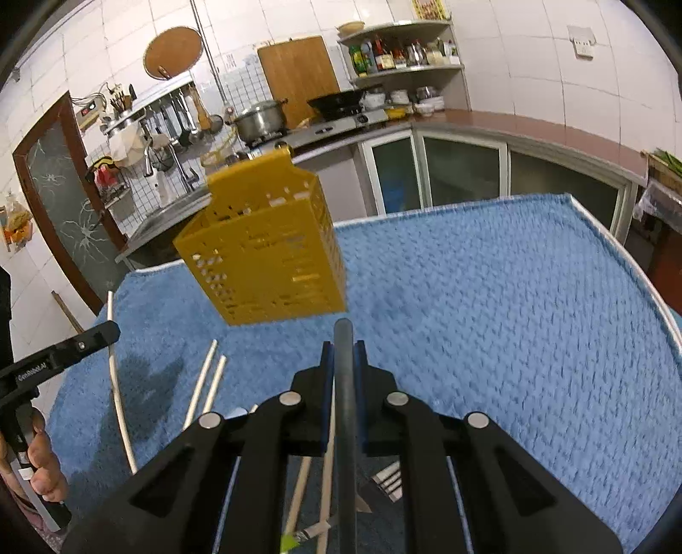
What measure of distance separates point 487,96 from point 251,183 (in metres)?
1.601

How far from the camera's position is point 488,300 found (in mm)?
233

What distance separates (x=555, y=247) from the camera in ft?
0.839

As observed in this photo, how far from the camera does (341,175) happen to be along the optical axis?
3.866ft

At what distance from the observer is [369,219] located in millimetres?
411

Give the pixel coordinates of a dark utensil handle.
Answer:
(345,405)

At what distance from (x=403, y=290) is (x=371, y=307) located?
40 mm

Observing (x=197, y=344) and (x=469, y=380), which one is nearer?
(x=469, y=380)

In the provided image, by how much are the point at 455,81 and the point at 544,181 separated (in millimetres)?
1043

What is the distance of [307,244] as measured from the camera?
22.9cm

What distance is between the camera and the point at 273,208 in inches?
8.03

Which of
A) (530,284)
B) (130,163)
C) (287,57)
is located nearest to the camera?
(530,284)

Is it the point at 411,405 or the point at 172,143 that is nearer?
the point at 411,405

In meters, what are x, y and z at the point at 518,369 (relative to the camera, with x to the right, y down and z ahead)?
(0.144, 0.074, 0.171)

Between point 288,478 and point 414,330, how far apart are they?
0.555 ft

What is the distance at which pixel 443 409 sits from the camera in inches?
6.69

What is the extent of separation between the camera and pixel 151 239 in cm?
92.3

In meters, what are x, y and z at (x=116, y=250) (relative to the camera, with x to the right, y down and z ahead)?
(-1.422, -0.184, 1.194)
